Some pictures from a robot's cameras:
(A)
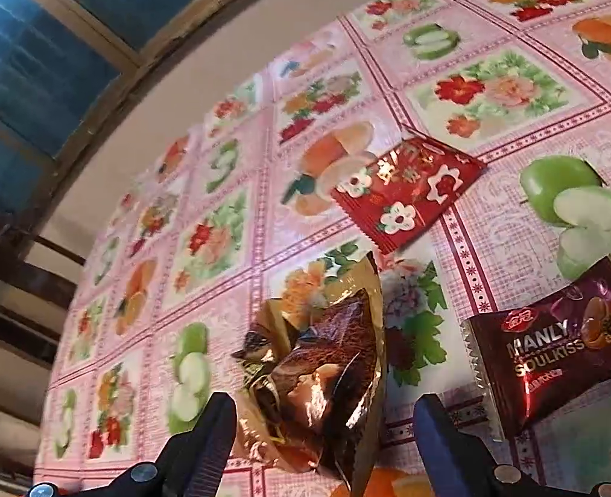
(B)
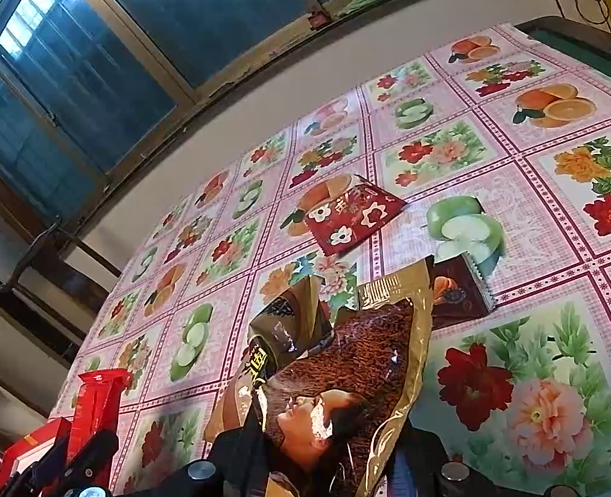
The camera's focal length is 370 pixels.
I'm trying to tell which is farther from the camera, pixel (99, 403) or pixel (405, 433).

pixel (99, 403)

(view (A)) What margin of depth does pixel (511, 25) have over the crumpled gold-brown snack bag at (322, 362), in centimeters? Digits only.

12

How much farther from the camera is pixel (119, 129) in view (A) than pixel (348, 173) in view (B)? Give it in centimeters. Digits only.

84

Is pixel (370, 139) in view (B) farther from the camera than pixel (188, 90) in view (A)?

no

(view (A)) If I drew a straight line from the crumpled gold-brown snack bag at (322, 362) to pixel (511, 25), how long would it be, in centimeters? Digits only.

31

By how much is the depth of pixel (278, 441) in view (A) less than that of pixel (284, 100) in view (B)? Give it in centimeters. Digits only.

113

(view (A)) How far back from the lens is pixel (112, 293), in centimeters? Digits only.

41

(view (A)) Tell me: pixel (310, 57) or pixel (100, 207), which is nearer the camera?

pixel (310, 57)

